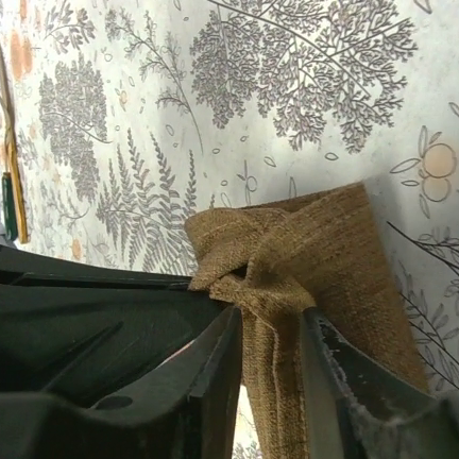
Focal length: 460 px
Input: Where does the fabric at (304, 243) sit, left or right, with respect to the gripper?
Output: Right
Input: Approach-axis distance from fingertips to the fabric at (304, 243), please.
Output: About 1.2 centimetres
